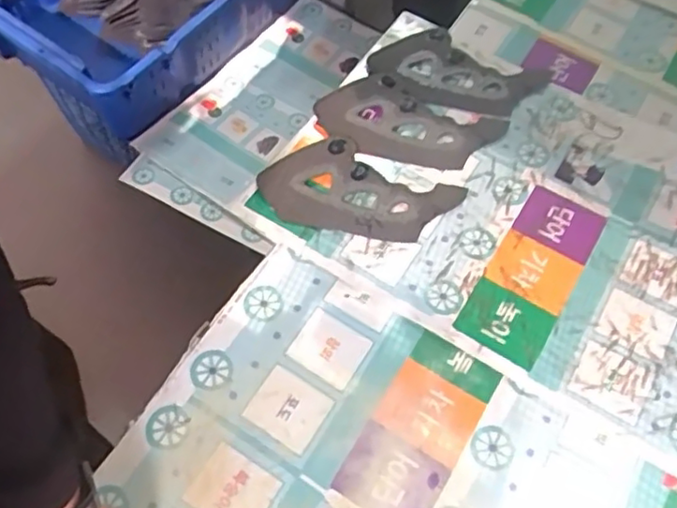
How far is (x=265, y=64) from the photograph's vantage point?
1.396 metres

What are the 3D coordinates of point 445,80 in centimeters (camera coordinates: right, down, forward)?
(13.8, -22.5, 84.2)

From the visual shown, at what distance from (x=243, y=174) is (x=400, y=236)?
1.849 feet

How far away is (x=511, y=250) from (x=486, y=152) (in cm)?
13.8

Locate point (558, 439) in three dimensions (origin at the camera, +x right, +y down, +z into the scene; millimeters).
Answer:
(208, 175, 624)

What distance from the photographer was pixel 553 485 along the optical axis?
23.83 inches

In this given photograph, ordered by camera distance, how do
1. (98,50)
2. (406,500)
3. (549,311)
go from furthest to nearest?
(98,50) > (549,311) > (406,500)

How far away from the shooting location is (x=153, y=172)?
118.3 centimetres

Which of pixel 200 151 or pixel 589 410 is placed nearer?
pixel 589 410

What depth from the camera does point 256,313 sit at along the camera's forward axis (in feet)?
2.184

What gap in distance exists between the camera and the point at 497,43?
89.1 cm

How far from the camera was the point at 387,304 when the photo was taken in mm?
676

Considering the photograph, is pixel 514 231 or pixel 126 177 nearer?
pixel 514 231

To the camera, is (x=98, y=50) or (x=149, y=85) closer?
(x=149, y=85)

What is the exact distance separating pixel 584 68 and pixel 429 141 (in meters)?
0.267

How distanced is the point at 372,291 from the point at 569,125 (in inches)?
14.26

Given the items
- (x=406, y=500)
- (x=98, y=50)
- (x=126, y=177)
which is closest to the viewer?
(x=406, y=500)

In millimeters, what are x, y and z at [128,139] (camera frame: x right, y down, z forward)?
(-392, -215, 1209)

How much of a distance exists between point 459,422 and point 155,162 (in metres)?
0.807

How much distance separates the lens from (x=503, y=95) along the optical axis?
2.756 ft

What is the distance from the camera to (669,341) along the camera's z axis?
681mm

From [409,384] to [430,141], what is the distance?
307 mm

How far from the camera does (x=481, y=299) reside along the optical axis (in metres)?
0.685
